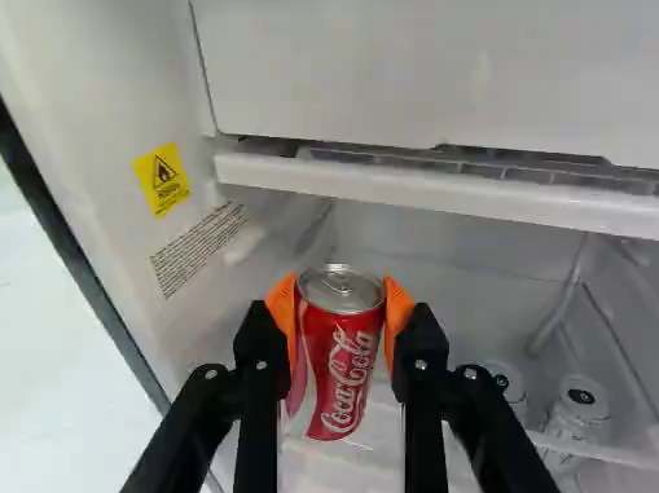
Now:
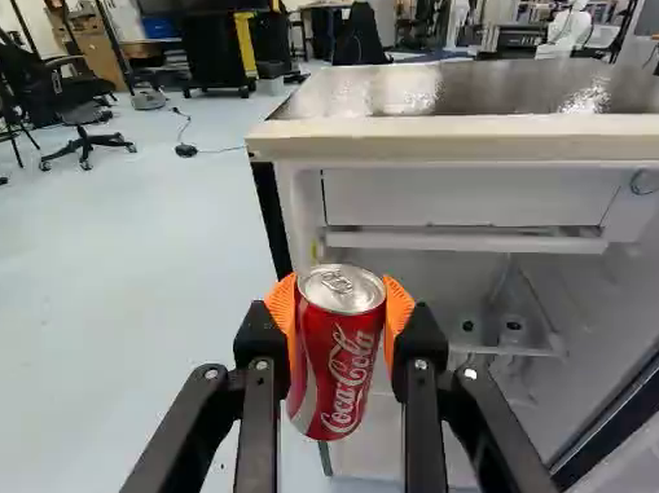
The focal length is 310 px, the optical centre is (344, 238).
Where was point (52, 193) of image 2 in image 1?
hidden
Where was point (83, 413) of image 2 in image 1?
out of view
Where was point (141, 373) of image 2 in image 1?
[78, 362]
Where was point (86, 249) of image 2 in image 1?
hidden
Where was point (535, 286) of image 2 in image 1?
[623, 332]
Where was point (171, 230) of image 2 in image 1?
hidden
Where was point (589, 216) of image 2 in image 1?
out of view
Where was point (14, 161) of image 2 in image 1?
hidden
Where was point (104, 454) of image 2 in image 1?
[0, 456]
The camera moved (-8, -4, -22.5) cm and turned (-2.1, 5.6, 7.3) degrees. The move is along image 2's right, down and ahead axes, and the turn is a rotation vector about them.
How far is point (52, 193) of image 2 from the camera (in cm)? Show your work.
Same point in image 1: hidden, so can't triangulate
Depth ≈ 199.5 cm
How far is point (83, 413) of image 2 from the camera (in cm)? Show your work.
Same point in image 1: out of view, so can't triangulate
Depth ≈ 84.1 cm
